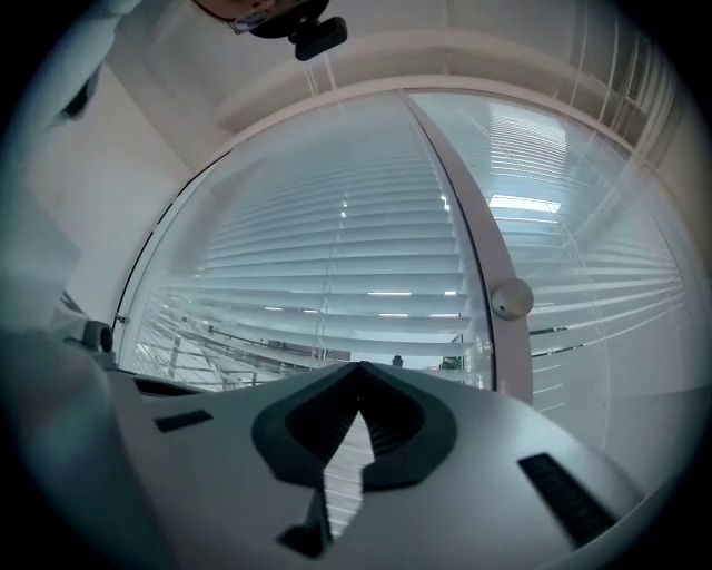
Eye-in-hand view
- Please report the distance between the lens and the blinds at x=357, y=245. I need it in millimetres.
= 216
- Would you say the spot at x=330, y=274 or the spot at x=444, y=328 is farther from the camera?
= spot at x=330, y=274
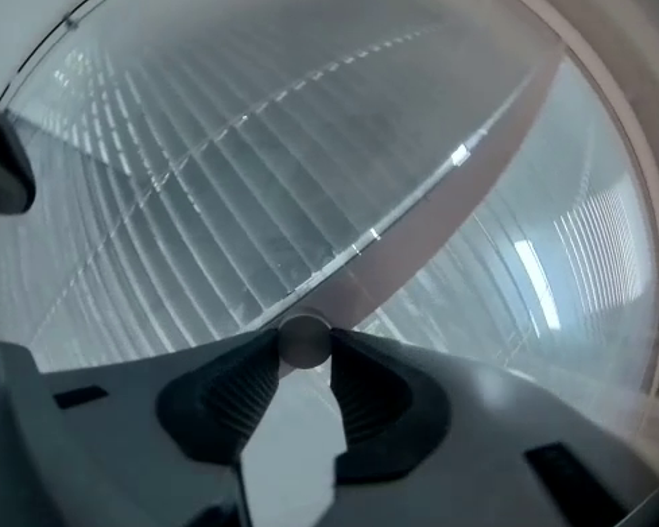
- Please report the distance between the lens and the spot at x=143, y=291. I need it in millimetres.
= 137
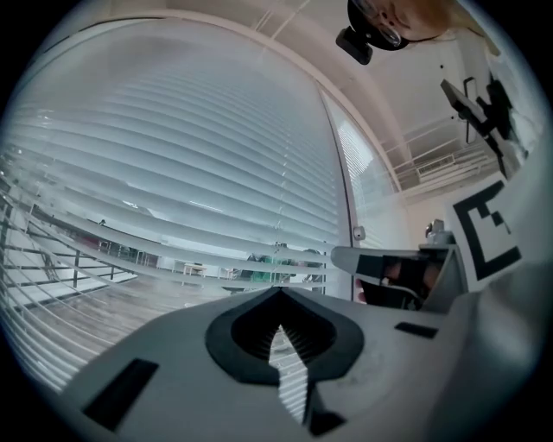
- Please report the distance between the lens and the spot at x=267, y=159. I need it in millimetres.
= 215
